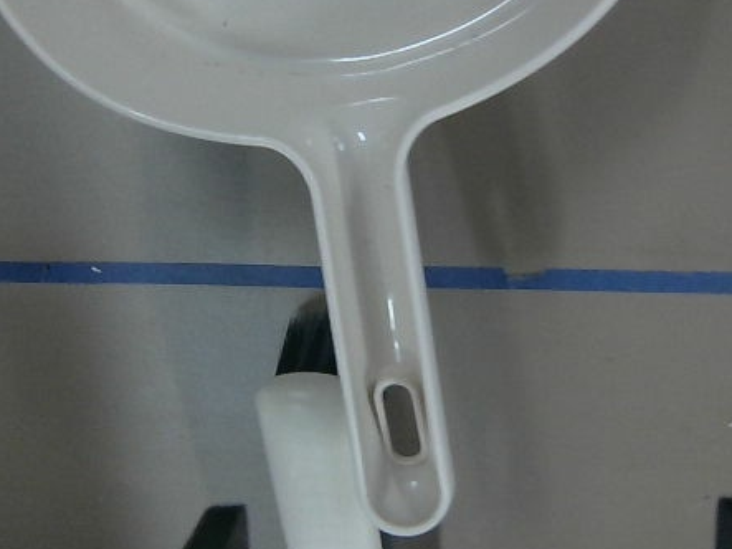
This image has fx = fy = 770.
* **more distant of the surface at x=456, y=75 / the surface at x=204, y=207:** surface at x=204, y=207
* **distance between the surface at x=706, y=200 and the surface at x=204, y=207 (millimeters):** 198
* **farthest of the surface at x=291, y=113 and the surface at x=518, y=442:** surface at x=518, y=442
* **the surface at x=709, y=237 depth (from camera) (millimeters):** 292
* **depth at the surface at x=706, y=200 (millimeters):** 286
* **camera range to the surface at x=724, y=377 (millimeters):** 317
